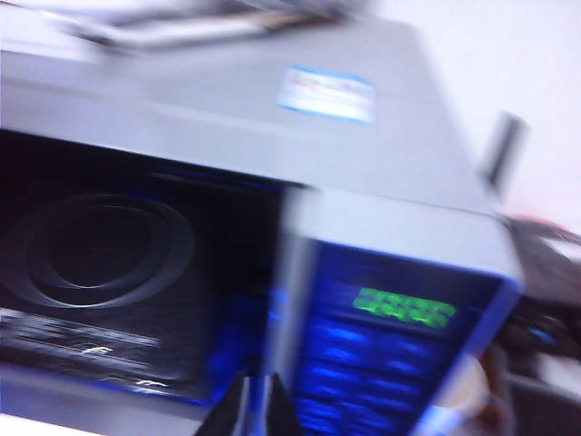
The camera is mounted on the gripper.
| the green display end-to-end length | 3.6 cm |
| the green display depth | 15.5 cm |
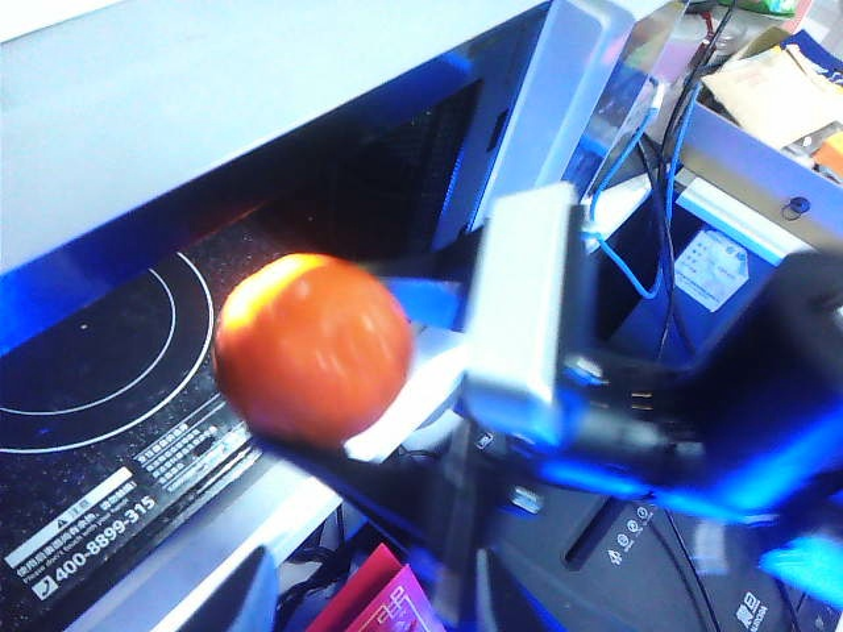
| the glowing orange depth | 21.1 cm |
